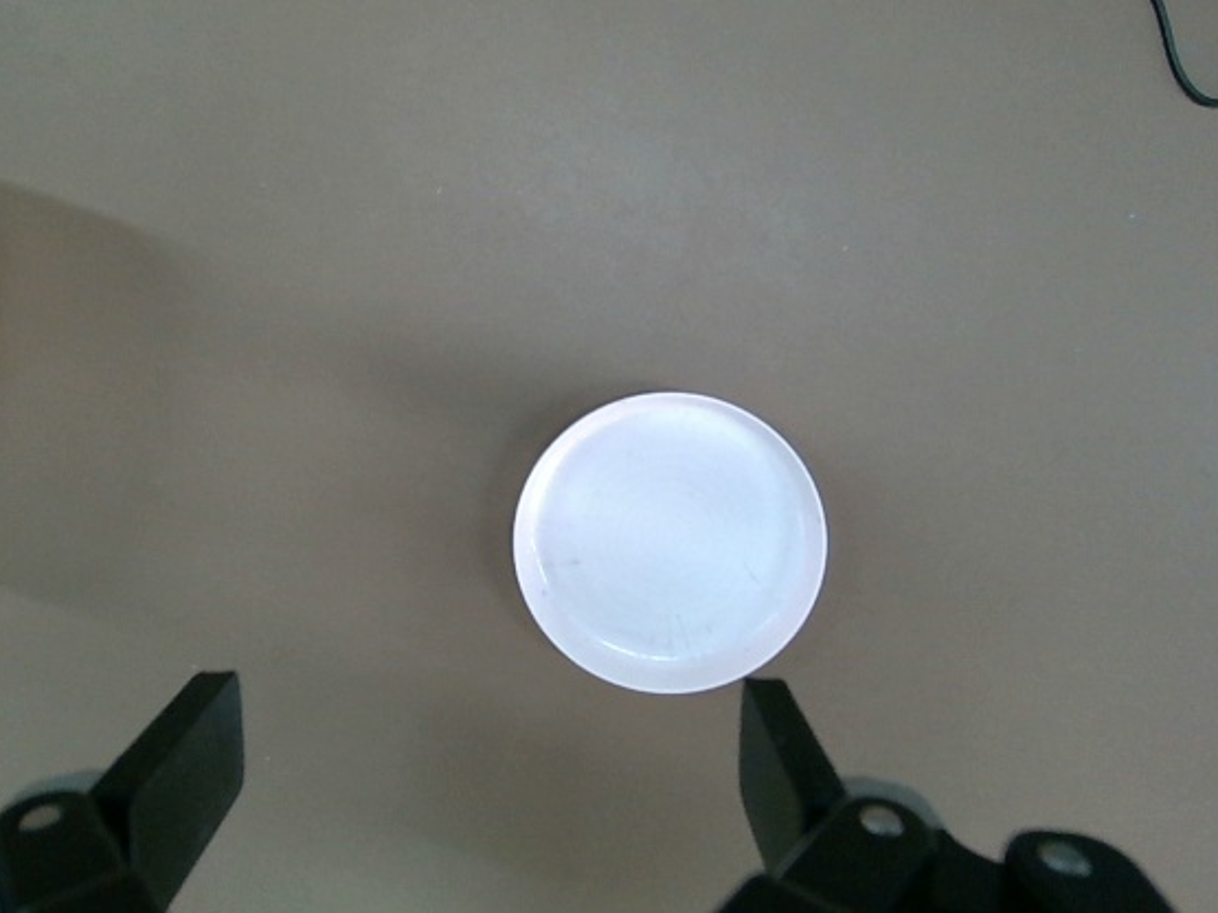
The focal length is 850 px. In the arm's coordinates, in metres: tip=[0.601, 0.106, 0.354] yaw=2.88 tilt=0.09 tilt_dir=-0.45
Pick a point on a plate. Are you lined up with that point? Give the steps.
Plate: at (670, 540)
Where the gripper would land: (583, 433)
Offset right in the picture ≈ 0.051 m
Offset up in the picture ≈ -0.067 m
Picture right, in the arm's axes = (cos(yaw), sin(yaw)) = (cos(2.88), sin(2.88)) = (-0.966, 0.259)
Picture up, in the arm's axes = (-sin(yaw), cos(yaw)) = (-0.259, -0.966)
Move = offset right · picture right + offset up · picture up = 0.051 · (-0.966, 0.259) + (-0.067) · (-0.259, -0.966) = (-0.032, 0.078) m
Goal = tip + move = (0.601, 0.106) + (-0.032, 0.078) = (0.569, 0.184) m
Length of the move = √((-0.032)² + 0.078²) = 0.084 m
Lined up (within 0.02 m)? 0.084 ≥ 0.02, so no
